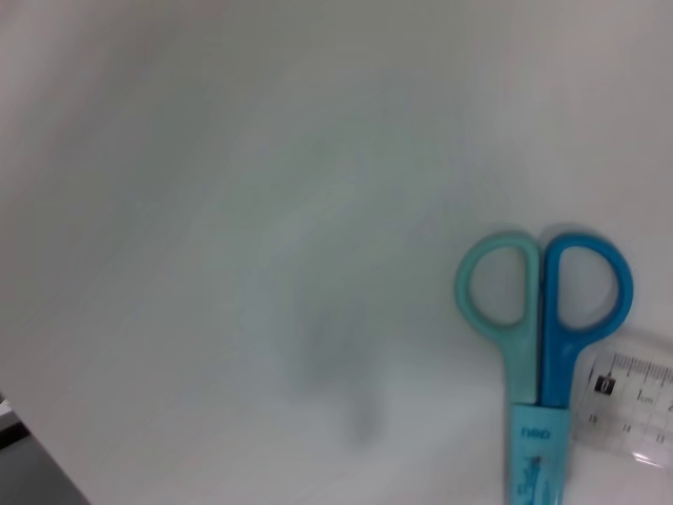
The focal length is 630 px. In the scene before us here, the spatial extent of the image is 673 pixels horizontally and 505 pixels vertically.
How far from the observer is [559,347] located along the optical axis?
0.648 ft

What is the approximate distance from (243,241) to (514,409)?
10.8cm

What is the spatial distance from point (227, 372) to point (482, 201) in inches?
4.33

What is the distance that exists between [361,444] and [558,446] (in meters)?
0.066

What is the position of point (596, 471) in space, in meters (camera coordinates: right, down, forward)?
(0.080, 0.069, 0.204)

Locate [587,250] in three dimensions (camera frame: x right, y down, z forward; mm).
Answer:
(75, -1, 198)

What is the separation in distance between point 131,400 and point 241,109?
0.118 m

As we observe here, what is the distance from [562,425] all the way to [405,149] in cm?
10.0

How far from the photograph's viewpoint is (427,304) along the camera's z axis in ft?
0.699

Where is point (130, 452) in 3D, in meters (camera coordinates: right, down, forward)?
(-0.082, 0.077, 0.248)

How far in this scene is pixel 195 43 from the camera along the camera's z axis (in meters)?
0.224

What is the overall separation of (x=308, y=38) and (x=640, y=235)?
123 mm

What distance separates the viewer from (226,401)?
0.773 ft

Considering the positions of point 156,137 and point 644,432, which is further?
point 156,137

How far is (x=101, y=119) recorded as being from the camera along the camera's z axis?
0.774 feet

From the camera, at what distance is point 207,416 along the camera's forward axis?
23.8cm

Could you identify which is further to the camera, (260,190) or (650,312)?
(260,190)

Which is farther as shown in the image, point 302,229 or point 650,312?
point 302,229

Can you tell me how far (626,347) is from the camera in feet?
0.650

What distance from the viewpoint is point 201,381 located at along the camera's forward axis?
0.237 meters

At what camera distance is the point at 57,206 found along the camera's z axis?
9.63 inches
